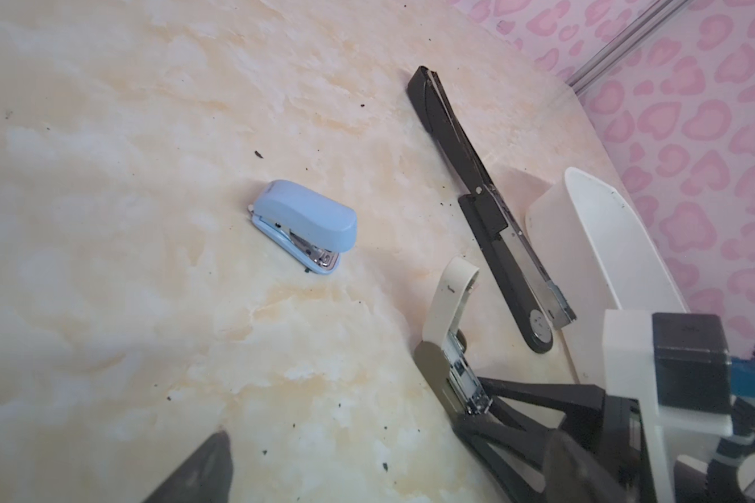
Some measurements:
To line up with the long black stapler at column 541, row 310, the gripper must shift right.
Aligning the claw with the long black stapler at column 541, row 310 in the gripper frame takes 14.1cm to the right and 11.6cm down.
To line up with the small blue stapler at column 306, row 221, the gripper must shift left.
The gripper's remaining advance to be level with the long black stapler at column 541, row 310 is 20.9cm.
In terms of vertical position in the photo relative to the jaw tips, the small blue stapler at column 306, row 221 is further up.
